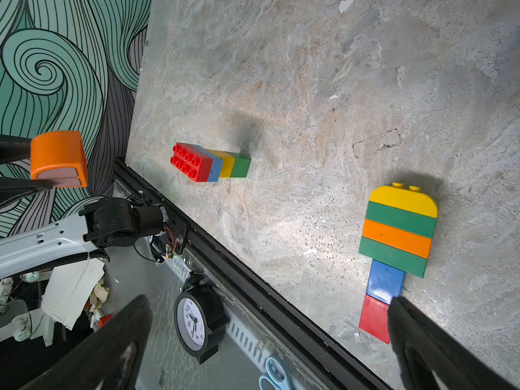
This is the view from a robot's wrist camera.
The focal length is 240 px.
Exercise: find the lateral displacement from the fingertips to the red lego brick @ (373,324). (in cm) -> Probably 11.7 cm right.
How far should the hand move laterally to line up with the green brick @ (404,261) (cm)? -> I'd say 14.0 cm right.
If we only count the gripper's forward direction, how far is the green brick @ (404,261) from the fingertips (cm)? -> The green brick @ (404,261): 12.1 cm.
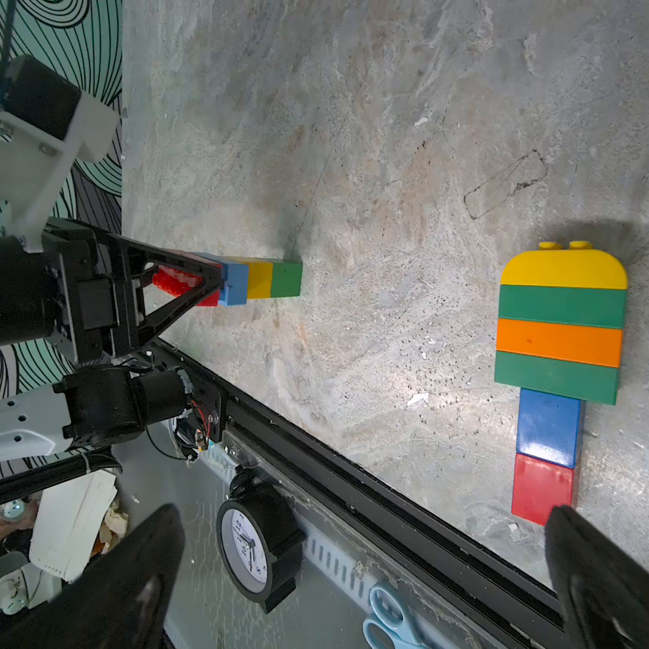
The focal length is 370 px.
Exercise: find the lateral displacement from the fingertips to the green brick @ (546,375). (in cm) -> Probably 10.7 cm right.
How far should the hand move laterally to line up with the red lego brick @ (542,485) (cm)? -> I'd say 10.8 cm right.
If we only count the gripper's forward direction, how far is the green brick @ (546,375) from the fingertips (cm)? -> The green brick @ (546,375): 11.5 cm.
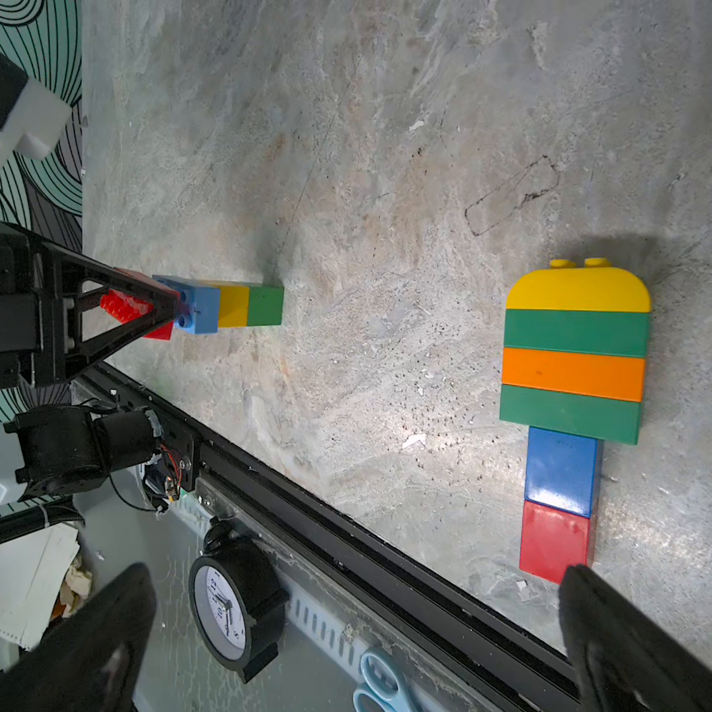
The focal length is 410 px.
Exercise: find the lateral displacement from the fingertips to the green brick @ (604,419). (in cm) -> Probably 12.0 cm right.
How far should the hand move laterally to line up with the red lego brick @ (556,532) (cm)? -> I'd say 10.6 cm right.
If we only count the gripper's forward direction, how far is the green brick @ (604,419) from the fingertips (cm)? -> The green brick @ (604,419): 10.1 cm.
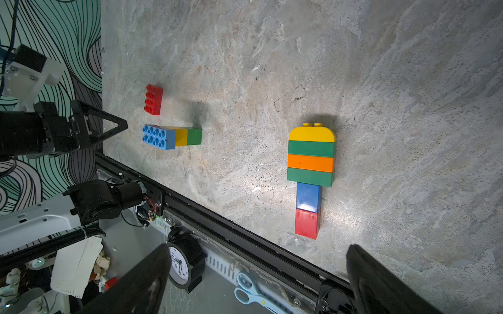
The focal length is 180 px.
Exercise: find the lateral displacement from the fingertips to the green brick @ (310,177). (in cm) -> Probably 7.6 cm right.
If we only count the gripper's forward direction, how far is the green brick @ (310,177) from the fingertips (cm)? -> The green brick @ (310,177): 15.2 cm.
